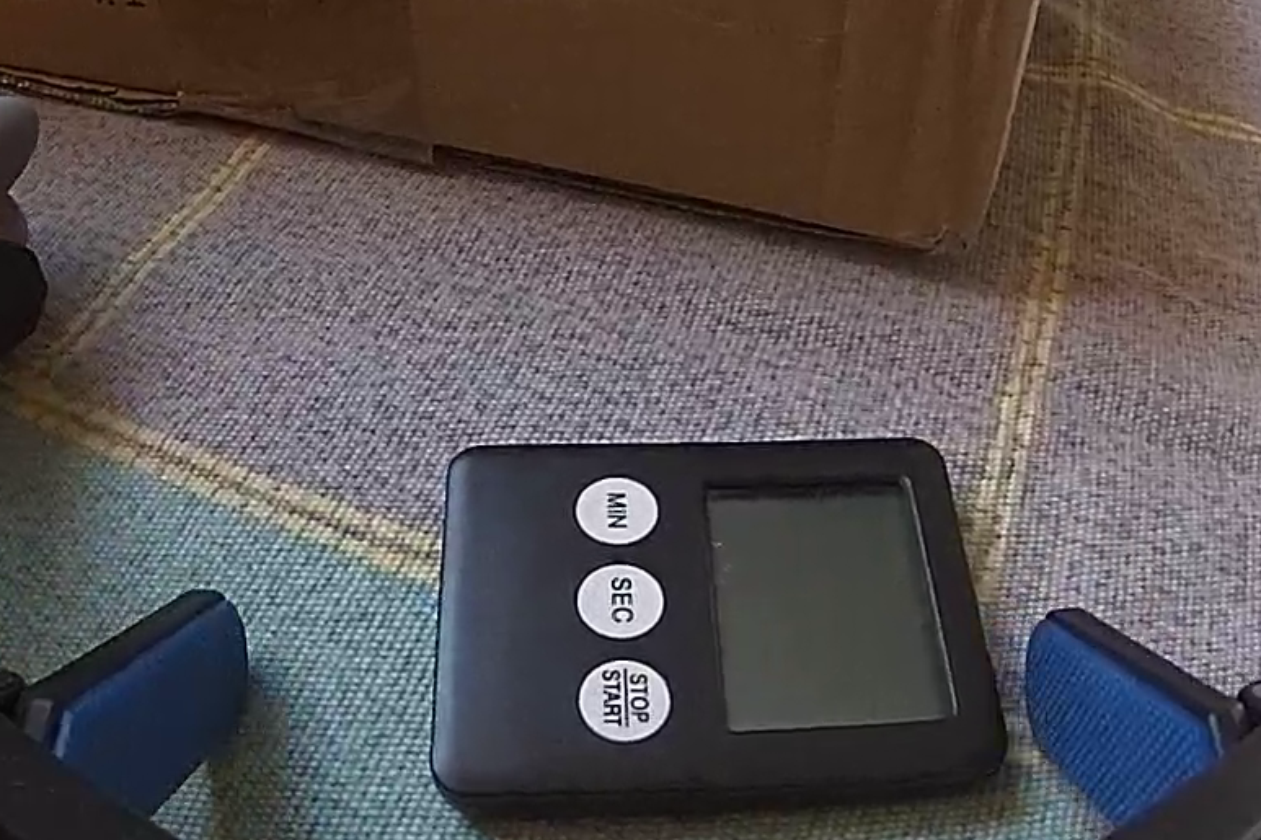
**Question:** Measure the width of the black digital timer from the image. Round it.
**Answer:** 7 centimetres.

**Question:** Estimate how far from the lens the black digital timer is. Round it.
**Answer:** 15 centimetres.

